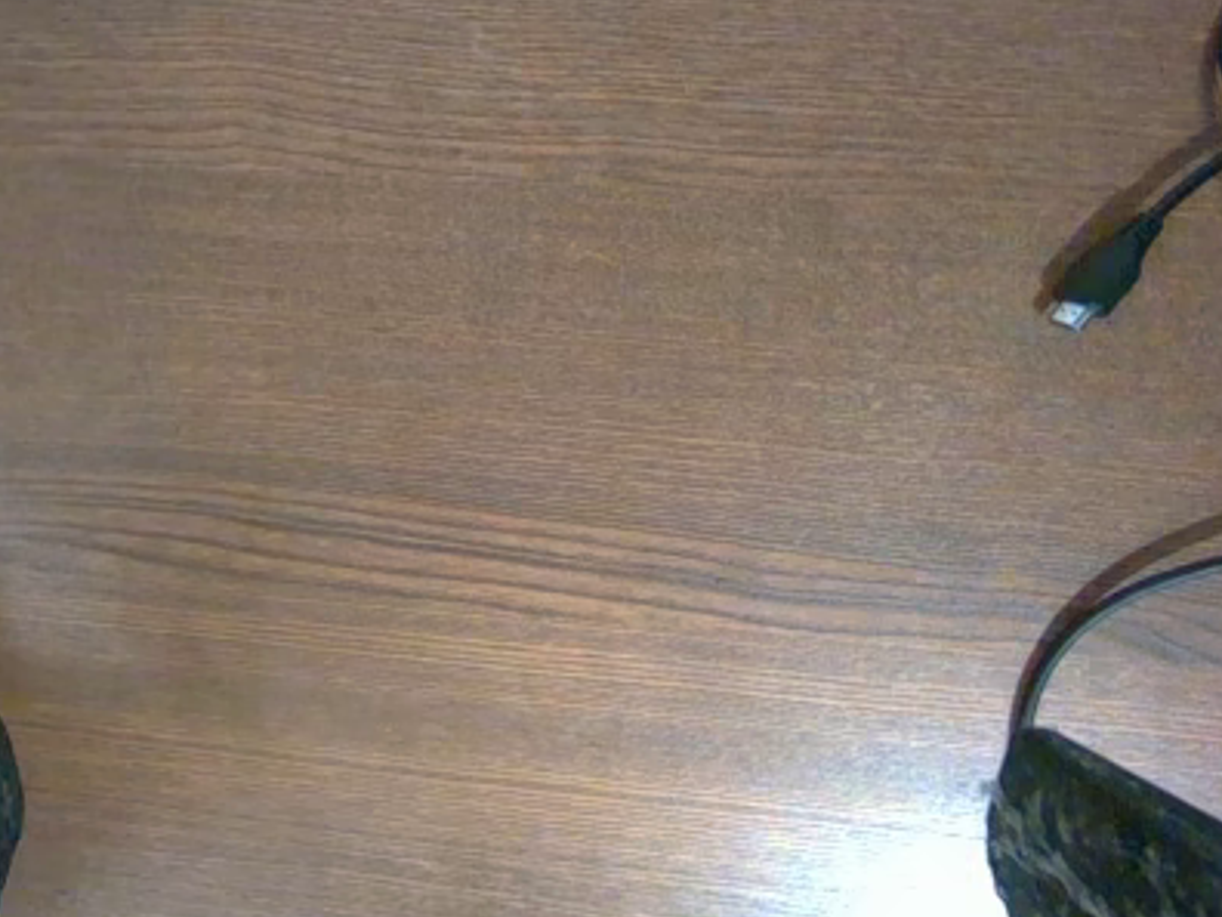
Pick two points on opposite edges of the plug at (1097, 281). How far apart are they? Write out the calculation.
Actual span ≈ 5.5 cm
Opposite edges: (1055, 324), (1162, 217)
Apparent span = sqrt((1162 - 1055)^2 + (324 - 217)^2) = 151 px
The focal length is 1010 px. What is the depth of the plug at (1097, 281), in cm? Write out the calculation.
Distance from the camera = focal length * actual span / apparent span = 1010 * 5.5 / 151 = 36.8 cm
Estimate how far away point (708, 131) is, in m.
0.40
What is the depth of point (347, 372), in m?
0.41
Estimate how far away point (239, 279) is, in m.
0.41
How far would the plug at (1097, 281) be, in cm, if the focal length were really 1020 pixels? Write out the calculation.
Distance from the camera = focal length * actual span / apparent span = 1020 * 5.5 / 151 = 37.2 cm
